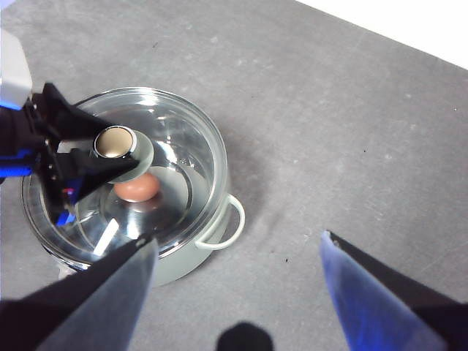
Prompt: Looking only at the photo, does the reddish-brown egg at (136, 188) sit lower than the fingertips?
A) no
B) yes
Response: A

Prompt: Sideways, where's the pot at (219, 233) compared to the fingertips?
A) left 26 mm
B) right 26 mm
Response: A

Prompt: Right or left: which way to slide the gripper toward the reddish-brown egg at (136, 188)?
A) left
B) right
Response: A

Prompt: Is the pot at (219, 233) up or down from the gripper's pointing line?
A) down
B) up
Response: A

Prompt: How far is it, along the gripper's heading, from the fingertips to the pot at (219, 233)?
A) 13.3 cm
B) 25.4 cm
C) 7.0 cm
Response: B

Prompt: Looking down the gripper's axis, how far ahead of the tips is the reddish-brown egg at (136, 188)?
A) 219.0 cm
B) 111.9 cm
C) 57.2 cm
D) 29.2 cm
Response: D

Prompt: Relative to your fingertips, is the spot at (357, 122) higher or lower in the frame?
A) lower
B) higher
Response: B

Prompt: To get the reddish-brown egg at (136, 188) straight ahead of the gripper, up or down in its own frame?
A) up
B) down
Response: B

